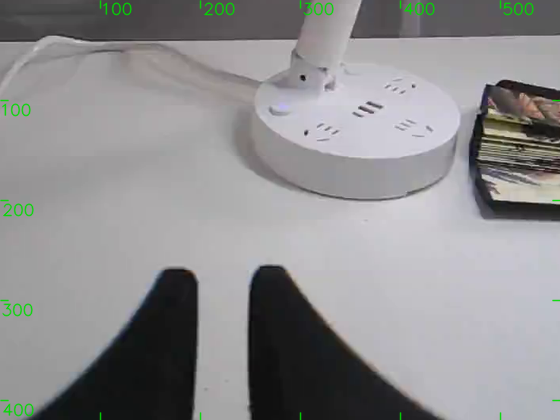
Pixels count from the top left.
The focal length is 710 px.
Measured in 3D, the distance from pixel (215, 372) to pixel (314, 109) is 8 inches.
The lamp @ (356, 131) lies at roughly 18 inches from the camera.
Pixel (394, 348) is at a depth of 14 inches.
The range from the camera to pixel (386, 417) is 3 inches.
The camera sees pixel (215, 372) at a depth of 13 inches.
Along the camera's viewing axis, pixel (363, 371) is 3 inches out.
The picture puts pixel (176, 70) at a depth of 24 inches.
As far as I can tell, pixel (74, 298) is 15 inches from the camera.
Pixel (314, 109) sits 19 inches from the camera.
